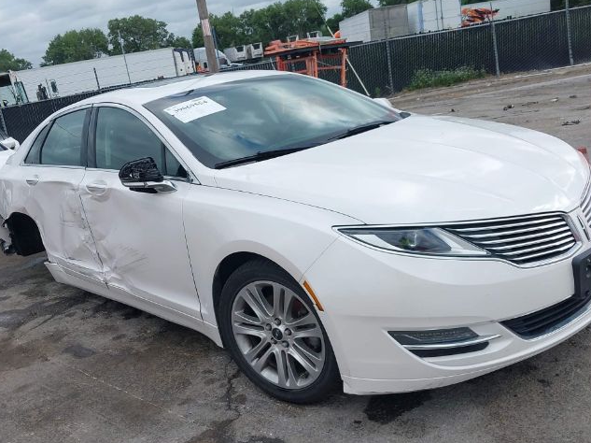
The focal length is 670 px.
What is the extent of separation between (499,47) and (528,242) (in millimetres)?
20274

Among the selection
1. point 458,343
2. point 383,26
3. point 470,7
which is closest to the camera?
point 458,343

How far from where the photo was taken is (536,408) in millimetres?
3095

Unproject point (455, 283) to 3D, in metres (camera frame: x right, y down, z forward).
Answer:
(0.65, 0.25, 2.74)

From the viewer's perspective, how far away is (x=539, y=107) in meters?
12.7

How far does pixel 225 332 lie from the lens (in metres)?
3.57

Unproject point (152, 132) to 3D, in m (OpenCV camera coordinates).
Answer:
(-0.86, -0.54, 3.99)

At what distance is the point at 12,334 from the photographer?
499 centimetres

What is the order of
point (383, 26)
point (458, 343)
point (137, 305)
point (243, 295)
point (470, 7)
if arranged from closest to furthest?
point (458, 343) → point (243, 295) → point (137, 305) → point (383, 26) → point (470, 7)

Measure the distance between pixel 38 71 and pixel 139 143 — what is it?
116 ft

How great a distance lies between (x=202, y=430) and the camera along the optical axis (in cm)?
329

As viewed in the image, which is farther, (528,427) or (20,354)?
(20,354)

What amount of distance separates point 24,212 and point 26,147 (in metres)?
0.56

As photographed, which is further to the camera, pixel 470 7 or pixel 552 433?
pixel 470 7

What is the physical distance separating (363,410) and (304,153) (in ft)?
4.53

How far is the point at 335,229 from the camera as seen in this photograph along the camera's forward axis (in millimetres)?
2910

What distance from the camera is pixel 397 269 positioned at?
277 cm

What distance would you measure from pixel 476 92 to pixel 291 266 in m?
16.3

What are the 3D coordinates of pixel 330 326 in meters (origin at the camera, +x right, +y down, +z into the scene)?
(0.15, 0.46, 2.95)

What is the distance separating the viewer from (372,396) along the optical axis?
3.39 m

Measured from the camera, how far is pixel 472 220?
286 cm

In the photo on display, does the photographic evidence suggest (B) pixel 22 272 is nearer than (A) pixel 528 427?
No

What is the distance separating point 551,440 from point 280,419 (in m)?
1.23
